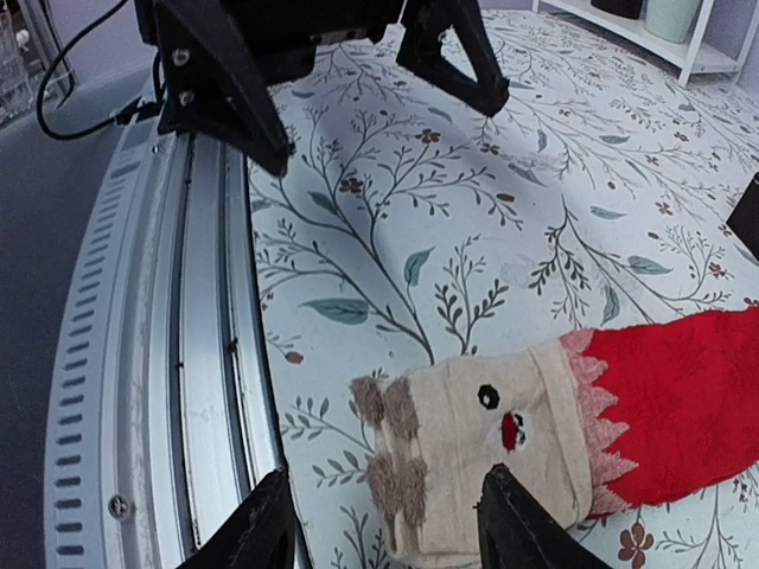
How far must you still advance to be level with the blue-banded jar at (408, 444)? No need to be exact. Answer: no blue-banded jar in this image
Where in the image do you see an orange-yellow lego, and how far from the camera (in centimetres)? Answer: no orange-yellow lego in view
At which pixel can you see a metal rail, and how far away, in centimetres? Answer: (154, 356), 18 cm
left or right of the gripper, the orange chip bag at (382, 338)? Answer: not found
